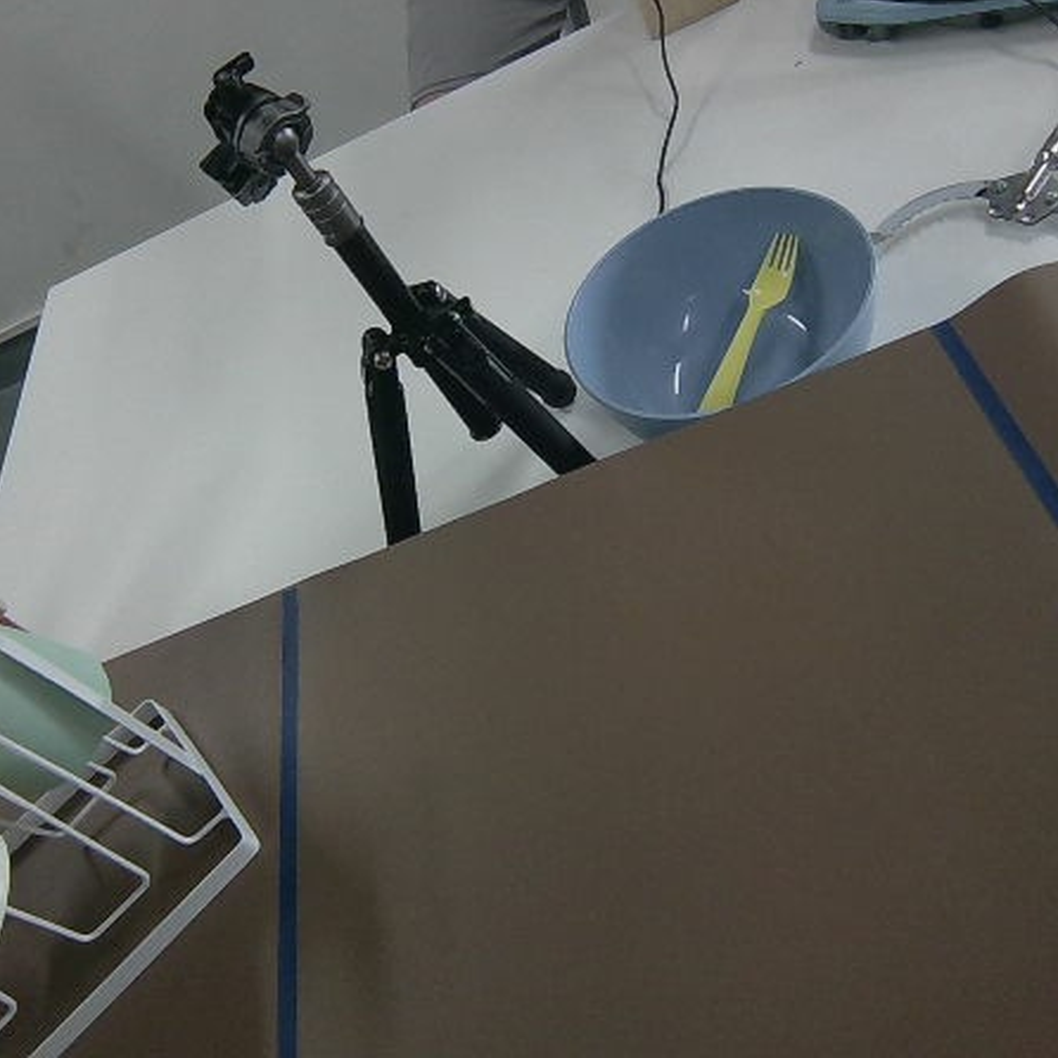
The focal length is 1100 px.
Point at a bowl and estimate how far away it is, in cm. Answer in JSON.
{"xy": [653, 316], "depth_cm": 73.7}
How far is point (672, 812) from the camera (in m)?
0.48
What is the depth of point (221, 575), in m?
0.84
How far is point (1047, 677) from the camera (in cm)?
45.1
